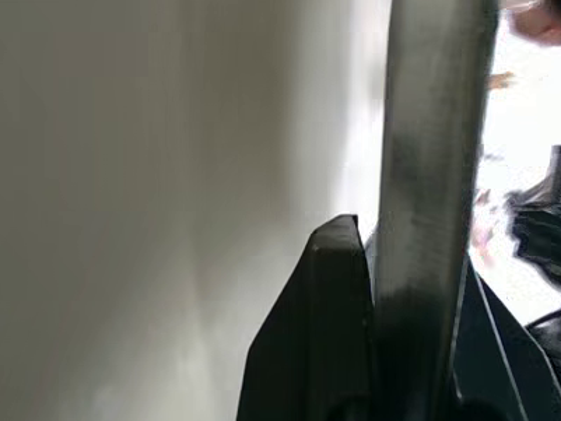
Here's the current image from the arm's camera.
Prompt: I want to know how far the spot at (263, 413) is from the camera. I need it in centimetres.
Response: Somewhere near 6 centimetres.

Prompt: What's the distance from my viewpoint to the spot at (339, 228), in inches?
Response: The camera is 3 inches from the spot at (339, 228).

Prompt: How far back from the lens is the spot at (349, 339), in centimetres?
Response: Close to 6 centimetres.

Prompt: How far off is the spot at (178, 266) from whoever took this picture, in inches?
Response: 5 inches.

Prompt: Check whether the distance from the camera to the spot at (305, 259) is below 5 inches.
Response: yep

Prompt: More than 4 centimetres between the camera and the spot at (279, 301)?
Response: yep

